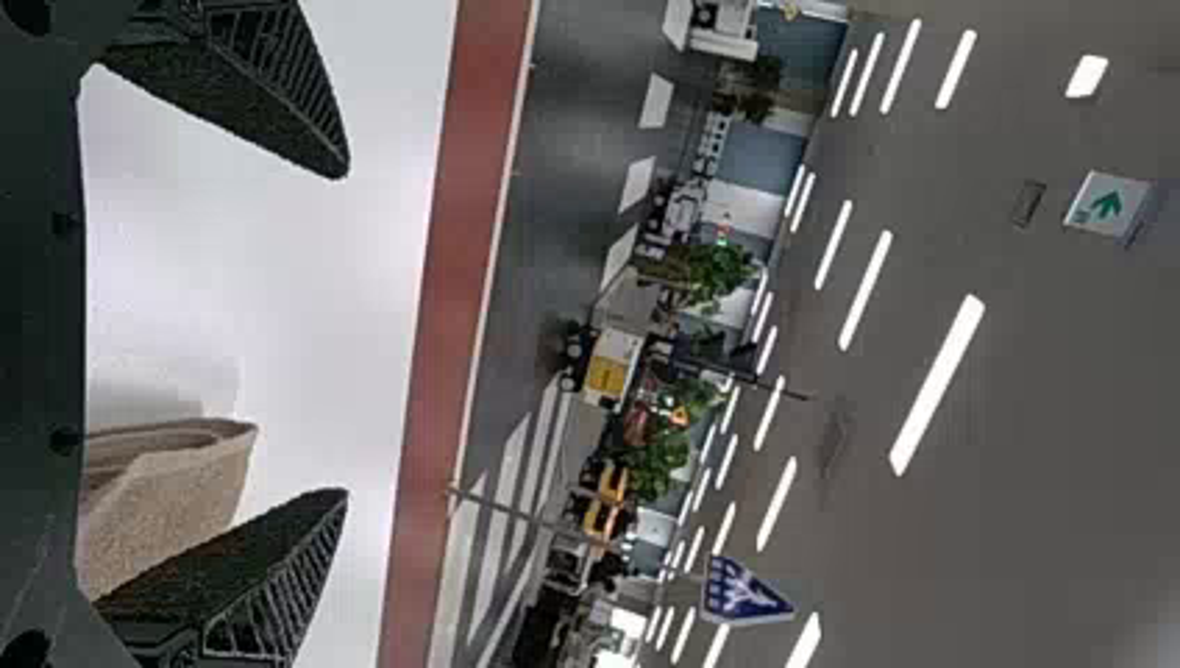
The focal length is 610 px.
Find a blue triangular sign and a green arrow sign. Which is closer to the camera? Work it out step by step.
Blue triangular sign: pixel (744, 602), depth ≈ 281.4 cm
Green arrow sign: pixel (1109, 204), depth ≈ 239.9 cm
Comparison: 239.9 < 281.4
Closer: green arrow sign
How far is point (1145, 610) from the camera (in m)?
1.908
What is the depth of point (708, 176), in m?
14.087
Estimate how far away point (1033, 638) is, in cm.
234.0
